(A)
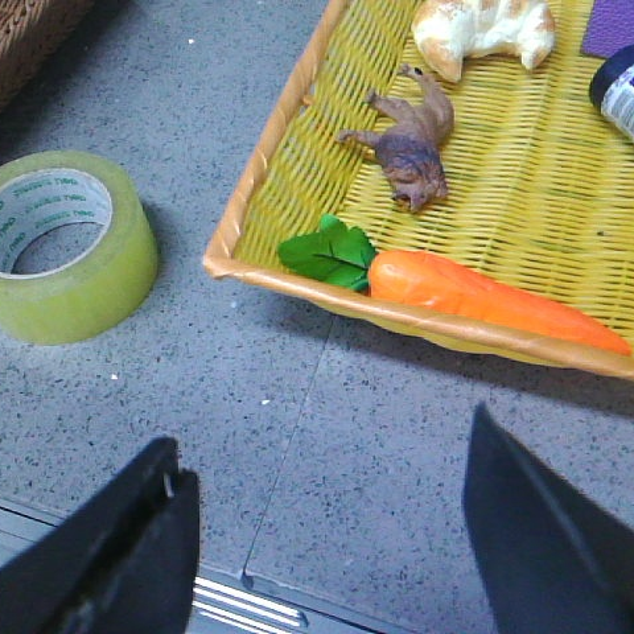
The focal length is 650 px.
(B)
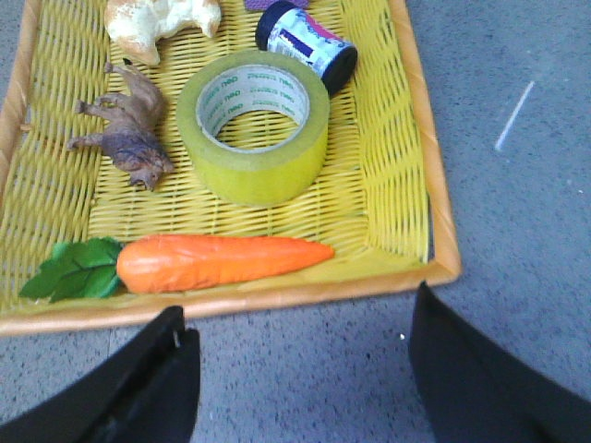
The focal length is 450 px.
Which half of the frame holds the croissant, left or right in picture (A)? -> right
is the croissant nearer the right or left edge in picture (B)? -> left
